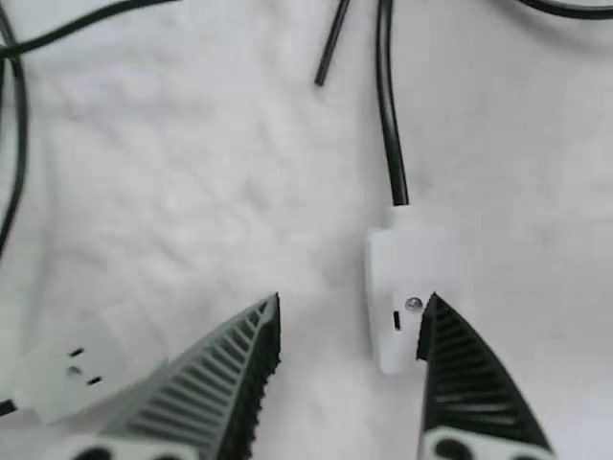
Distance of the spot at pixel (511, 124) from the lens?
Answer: Approx. 16.1 cm.
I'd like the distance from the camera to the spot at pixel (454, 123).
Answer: Approx. 16.3 cm.
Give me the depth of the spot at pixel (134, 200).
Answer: Approx. 18.1 cm.
